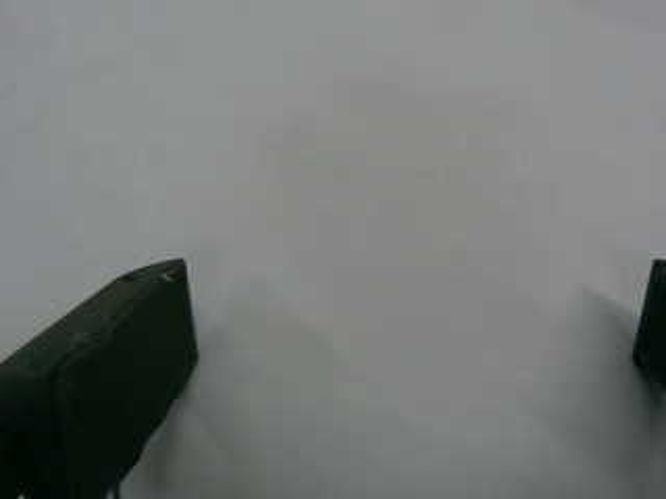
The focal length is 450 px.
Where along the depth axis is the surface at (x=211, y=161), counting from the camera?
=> 122 millimetres.
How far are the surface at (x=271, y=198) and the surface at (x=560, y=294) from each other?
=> 73 millimetres.
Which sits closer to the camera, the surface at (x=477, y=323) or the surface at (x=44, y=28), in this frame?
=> The surface at (x=477, y=323).
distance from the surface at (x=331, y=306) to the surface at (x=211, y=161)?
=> 52 millimetres.
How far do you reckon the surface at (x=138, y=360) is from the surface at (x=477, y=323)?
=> 66 millimetres.
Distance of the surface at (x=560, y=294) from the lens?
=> 98 millimetres.
